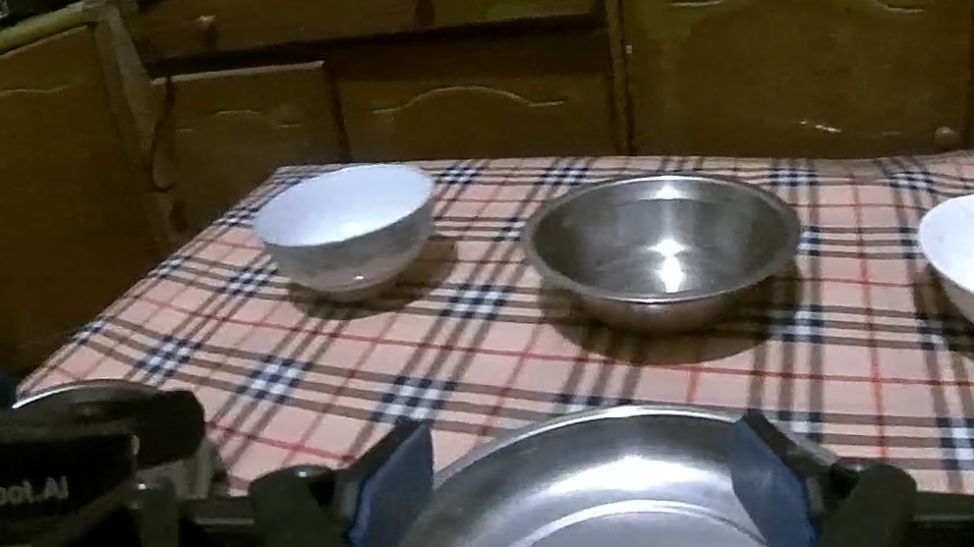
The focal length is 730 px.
Quick one: is the white bowl at (322,247) under 20 cm wide? Reply YES or NO.
YES
I'm wondering how far the metal dish at (645,252) is from the white bowl at (322,247). Answer in a sentence.
As the crow flies, the white bowl at (322,247) to the metal dish at (645,252) is 21.4 cm.
For this image, determine the depth of the white bowl at (322,247). Answer in a sentence.
As far as I can tell, the white bowl at (322,247) is 43.8 cm from the camera.
